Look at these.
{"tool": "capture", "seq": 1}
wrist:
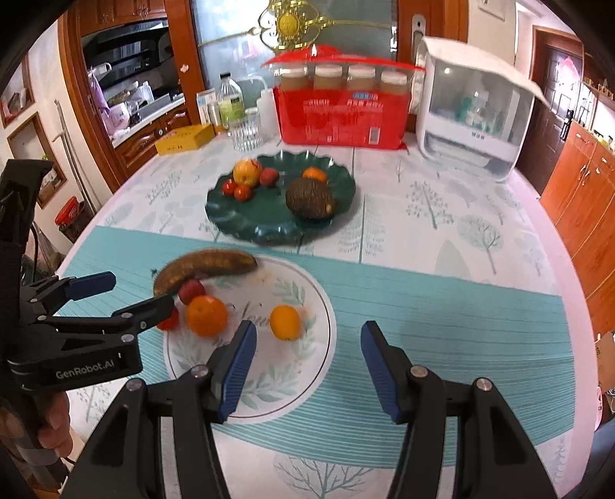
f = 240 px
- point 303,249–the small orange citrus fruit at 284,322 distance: 11.7 cm
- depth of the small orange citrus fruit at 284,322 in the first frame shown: 21.9 cm
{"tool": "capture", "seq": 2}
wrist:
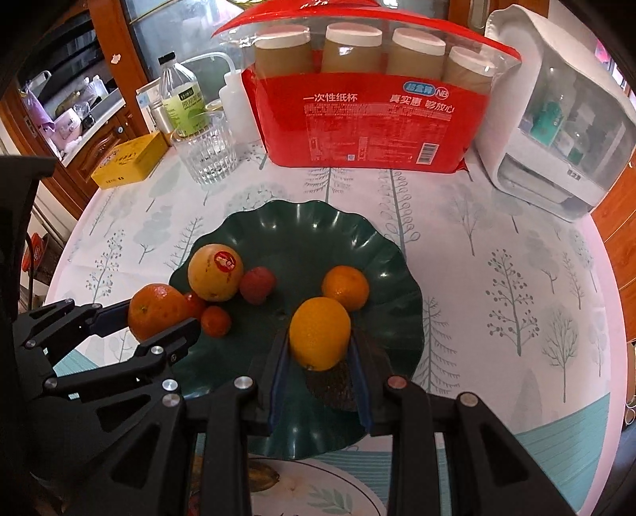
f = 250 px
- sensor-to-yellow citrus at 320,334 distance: 10.7 cm
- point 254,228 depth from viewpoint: 24.5 cm
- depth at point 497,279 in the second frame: 22.3 cm
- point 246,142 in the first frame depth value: 50.6 cm
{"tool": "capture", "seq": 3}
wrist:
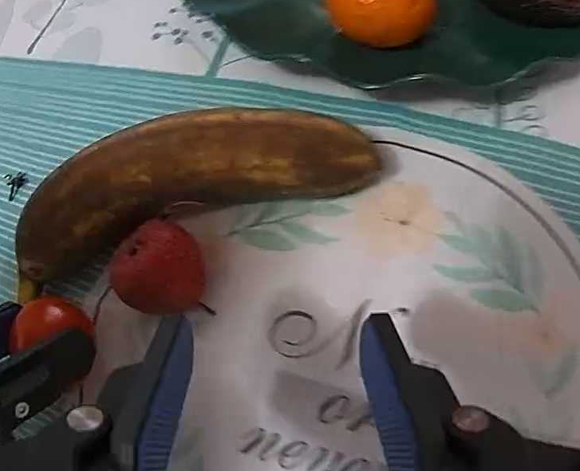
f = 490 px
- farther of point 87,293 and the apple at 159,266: point 87,293
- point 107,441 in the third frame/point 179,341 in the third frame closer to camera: point 107,441 in the third frame
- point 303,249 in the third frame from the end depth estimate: 30.7 cm
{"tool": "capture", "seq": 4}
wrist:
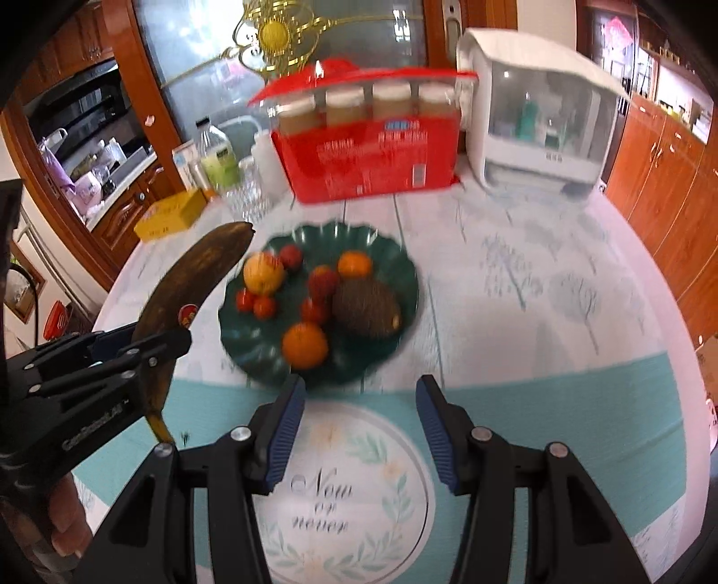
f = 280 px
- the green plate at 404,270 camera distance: 31.4 cm
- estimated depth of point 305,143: 33.5 cm
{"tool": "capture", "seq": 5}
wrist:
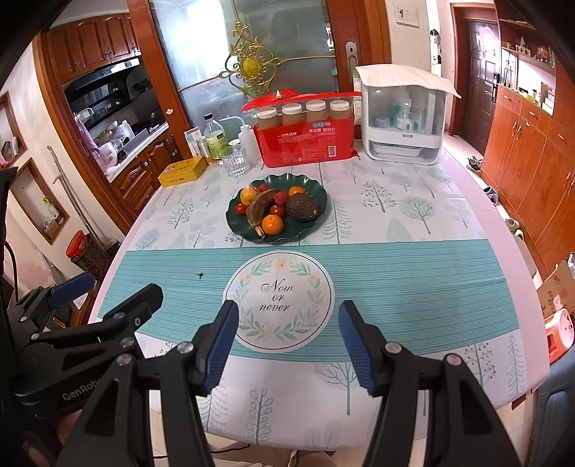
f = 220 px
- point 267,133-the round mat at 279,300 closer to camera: the round mat at 279,300
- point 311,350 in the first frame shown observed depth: 22.6 cm
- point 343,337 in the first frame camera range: 23.2 cm
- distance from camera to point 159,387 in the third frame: 9.1 cm
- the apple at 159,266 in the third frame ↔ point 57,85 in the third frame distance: 14.2 cm
